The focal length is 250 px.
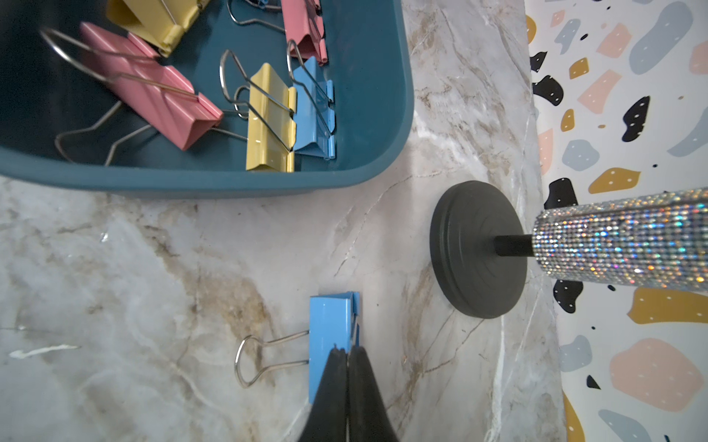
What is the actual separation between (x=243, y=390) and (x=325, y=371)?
7.7 centimetres

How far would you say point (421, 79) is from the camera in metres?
0.228

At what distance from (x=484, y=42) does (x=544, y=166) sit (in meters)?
0.175

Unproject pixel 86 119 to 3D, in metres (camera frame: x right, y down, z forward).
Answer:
(-0.119, -0.042, 0.112)

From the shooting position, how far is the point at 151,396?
11.1 centimetres

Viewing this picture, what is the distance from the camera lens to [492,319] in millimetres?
226

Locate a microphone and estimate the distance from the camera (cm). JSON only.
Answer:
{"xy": [620, 242], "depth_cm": 10.9}

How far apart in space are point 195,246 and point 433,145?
0.197 m

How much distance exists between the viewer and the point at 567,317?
11.77 inches

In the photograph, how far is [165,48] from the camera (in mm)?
122

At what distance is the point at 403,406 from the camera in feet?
0.557

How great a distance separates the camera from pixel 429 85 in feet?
0.760

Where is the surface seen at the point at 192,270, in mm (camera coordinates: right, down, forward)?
(-79, 24, 125)

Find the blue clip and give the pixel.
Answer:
(329, 328)

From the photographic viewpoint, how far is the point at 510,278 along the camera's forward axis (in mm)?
214

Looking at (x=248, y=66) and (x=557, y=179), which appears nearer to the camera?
(x=248, y=66)

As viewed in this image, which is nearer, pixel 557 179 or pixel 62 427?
pixel 62 427

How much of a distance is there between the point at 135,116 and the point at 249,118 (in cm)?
5.2

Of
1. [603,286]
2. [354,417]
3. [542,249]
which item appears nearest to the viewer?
[354,417]
